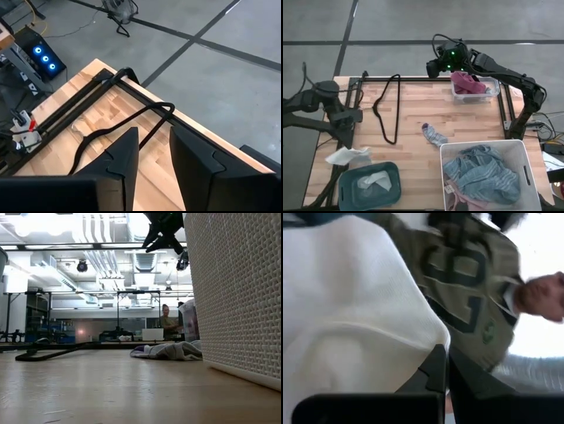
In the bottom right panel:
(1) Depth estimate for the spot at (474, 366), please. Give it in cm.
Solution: The camera is 7.8cm from the spot at (474, 366).
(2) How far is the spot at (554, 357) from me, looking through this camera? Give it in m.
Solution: Somewhere near 1.490m.
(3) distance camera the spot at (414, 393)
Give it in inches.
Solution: Close to 1.4in.
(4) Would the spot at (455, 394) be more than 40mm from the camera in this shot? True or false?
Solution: True
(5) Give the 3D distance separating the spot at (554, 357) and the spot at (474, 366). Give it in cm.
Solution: Estimated: 177.6cm.
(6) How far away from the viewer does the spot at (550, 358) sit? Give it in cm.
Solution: I'd estimate 149.5cm.
